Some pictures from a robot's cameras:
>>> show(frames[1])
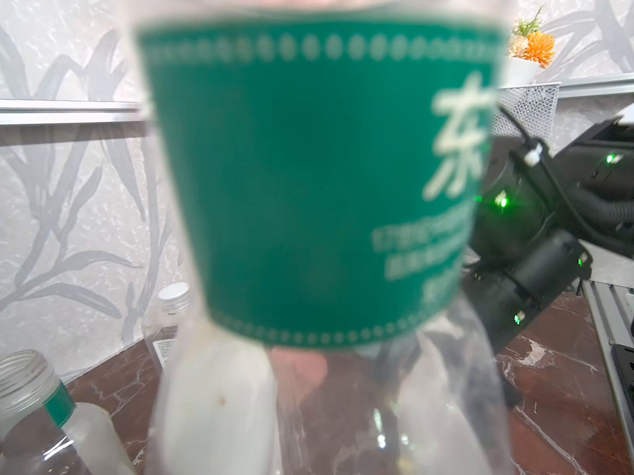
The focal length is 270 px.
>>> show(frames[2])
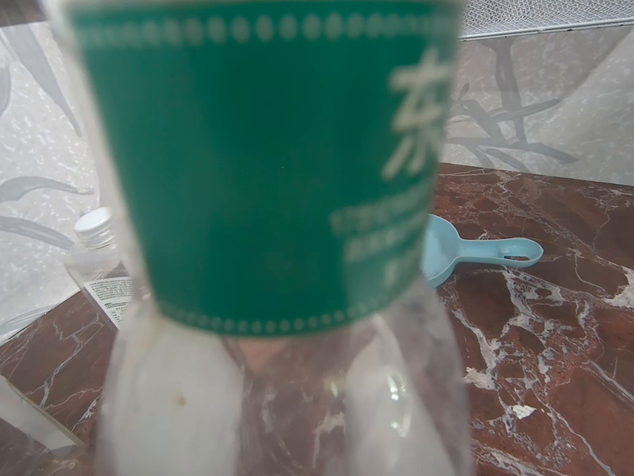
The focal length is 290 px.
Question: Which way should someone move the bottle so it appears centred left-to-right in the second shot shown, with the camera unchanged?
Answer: right

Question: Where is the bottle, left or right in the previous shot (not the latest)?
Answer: left

